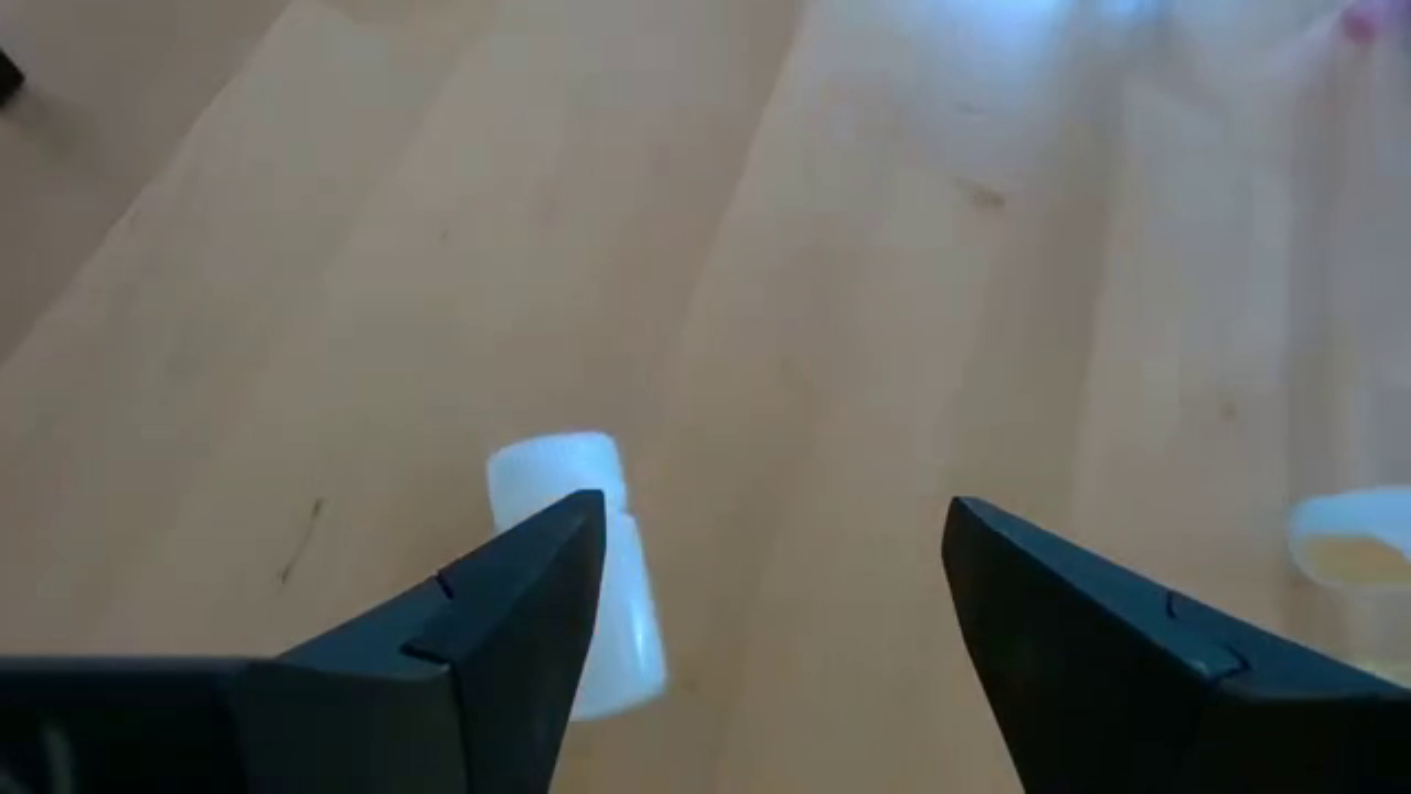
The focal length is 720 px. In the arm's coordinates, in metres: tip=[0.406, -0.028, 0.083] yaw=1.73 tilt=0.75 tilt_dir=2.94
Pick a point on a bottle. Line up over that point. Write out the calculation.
Bottle: at (627, 627)
Where the gripper would land: (649, 582)
Offset right in the image ≈ -0.008 m
Offset up in the image ≈ -0.012 m
Image right, in the arm's axes = (cos(yaw), sin(yaw)) = (cos(1.73), sin(1.73)) = (-0.159, 0.987)
Image up, in the arm's axes = (-sin(yaw), cos(yaw)) = (-0.987, -0.159)
Move = offset right · image right + offset up · image up = -0.008 · (-0.159, 0.987) + (-0.012) · (-0.987, -0.159) = (0.013, -0.006) m
Target = tip + move = (0.406, -0.028) + (0.013, -0.006) = (0.419, -0.034) m
Distance to move = √(0.013² + (-0.006)²) = 0.014 m
Lined up already (within 0.02 m)? 0.014 < 0.02, so yes
